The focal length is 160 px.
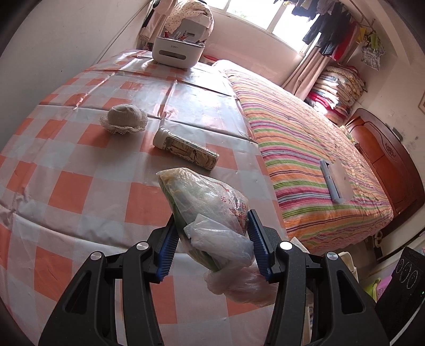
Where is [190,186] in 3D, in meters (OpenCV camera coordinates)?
(-0.015, 0.007, 0.107)

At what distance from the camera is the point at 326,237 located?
14.32 inches

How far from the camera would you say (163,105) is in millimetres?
337

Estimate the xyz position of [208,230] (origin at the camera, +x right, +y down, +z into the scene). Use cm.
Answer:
(-0.3, 3.1, 8.7)

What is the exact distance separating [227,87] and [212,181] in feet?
1.93

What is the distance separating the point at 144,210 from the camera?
0.18 meters

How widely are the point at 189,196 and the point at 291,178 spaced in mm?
318

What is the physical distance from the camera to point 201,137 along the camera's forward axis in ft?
1.02

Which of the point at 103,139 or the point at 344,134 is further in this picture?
the point at 344,134

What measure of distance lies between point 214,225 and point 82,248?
15.2 cm

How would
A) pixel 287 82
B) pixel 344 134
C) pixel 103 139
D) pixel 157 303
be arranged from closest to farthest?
1. pixel 157 303
2. pixel 103 139
3. pixel 344 134
4. pixel 287 82

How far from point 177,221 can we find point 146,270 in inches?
1.57

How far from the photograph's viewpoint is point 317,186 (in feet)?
1.20

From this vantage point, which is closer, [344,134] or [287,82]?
[344,134]

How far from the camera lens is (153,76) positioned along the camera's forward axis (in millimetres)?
432

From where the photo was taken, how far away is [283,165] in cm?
37.6

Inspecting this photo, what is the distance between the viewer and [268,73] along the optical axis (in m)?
2.27
